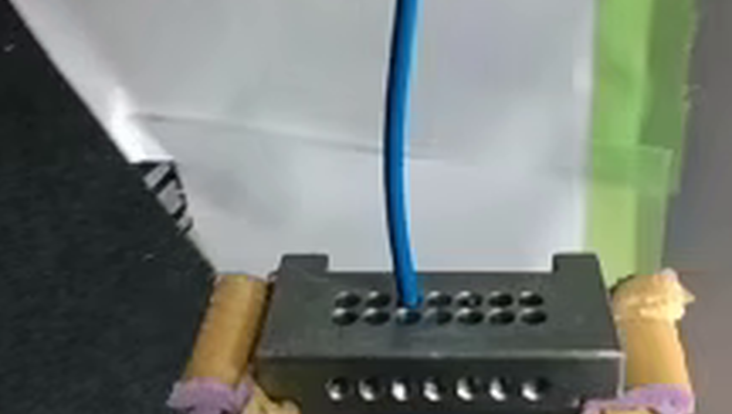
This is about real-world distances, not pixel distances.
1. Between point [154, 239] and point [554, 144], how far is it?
28.2 cm
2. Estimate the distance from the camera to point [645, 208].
48.6 cm
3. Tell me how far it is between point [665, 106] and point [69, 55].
34.5 cm
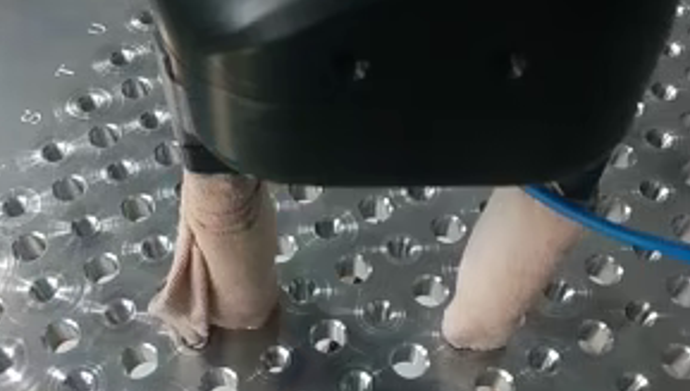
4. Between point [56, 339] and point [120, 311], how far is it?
1.6 cm
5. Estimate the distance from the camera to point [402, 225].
19.3 cm
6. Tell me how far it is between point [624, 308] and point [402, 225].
5.9 cm
